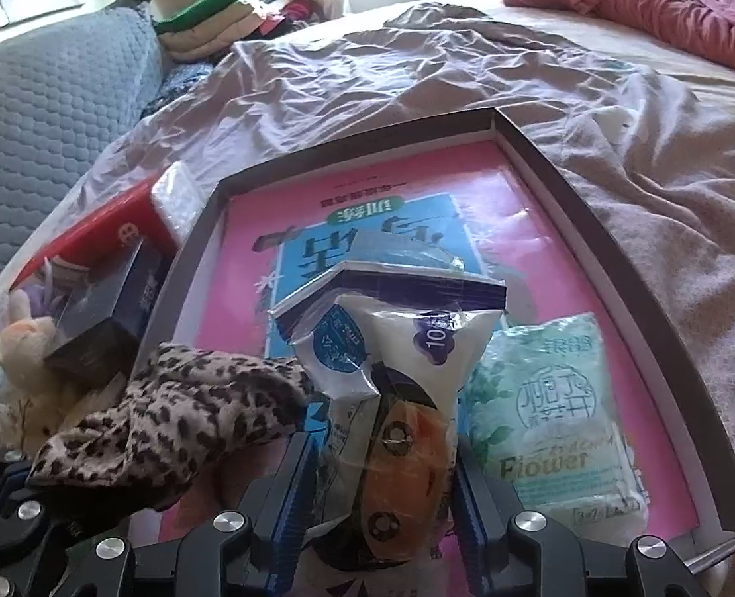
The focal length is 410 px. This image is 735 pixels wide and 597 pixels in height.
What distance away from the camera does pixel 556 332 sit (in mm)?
127

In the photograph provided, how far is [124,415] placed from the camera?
0.312ft

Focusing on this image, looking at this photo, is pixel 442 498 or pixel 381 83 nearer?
pixel 442 498

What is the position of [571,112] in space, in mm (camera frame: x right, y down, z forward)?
(180, -174, 310)

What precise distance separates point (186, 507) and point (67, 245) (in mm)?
218

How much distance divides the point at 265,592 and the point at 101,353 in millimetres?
181

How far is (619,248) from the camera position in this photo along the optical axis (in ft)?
0.474

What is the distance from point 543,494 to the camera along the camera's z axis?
0.302 feet

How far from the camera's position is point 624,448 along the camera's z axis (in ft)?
0.309

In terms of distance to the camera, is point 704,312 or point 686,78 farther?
point 686,78

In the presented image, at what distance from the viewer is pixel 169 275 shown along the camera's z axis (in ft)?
0.742

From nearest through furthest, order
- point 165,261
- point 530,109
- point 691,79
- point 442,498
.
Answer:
point 442,498
point 165,261
point 530,109
point 691,79

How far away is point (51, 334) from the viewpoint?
7.91 inches

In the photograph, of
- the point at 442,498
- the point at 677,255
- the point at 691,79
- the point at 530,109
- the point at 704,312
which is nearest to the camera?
the point at 442,498

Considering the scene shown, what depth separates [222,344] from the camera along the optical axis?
0.215 meters

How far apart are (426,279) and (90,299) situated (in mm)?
202

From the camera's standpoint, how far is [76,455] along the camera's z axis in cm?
8.0

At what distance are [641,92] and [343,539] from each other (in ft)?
1.339

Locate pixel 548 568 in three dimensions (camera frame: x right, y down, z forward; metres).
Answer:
(0.033, 0.048, 0.057)

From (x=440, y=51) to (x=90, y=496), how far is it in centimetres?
60.0

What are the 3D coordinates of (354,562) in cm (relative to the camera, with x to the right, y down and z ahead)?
(-0.4, 7.1, 9.3)

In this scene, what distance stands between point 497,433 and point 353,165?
0.248 meters

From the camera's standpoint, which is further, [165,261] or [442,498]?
[165,261]
